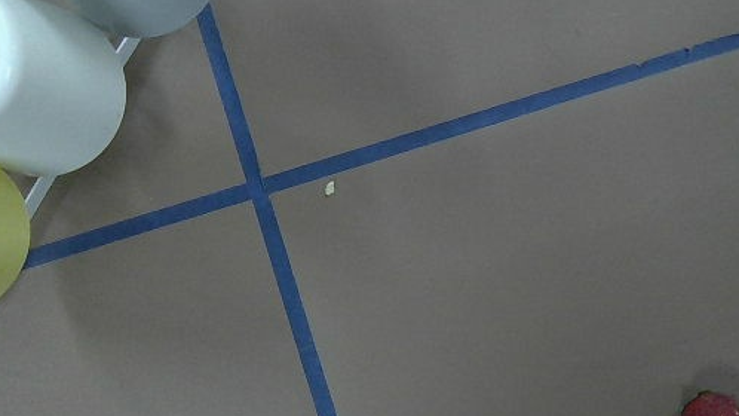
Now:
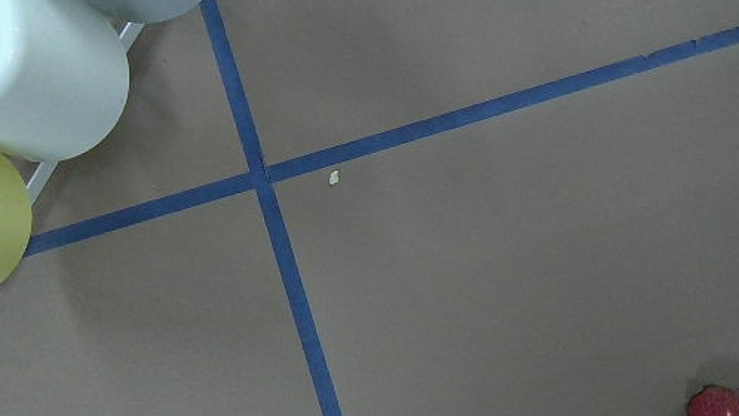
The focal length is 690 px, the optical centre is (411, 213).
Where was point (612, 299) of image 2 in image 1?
[607, 306]
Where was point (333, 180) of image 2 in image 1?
[329, 191]
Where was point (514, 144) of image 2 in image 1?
[508, 154]
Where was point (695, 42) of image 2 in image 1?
[687, 51]
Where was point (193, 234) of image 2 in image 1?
[191, 245]
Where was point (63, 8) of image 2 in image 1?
[60, 25]
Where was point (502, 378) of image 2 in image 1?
[498, 386]
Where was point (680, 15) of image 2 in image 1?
[672, 24]
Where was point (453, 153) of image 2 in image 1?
[448, 163]
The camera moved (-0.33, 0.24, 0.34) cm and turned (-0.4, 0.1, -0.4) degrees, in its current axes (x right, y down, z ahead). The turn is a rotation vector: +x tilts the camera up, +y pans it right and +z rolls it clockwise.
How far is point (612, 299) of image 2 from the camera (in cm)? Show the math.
Same point in image 1: (607, 306)
Lens distortion: small
Corrected for the turn = (607, 306) rotated by (0.4, -0.1, 0.4) degrees = (605, 302)
Shift in x = 605 - 612 = -7 px, too small to triangulate
Depth by eye ~ 39.7 cm
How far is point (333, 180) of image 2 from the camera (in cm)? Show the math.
Same point in image 1: (329, 191)
Lens distortion: small
Corrected for the turn = (329, 191) rotated by (0.4, -0.1, 0.4) degrees = (328, 186)
Shift in y = 186 - 180 = 6 px, too small to triangulate
Depth by eye ~ 39.1 cm
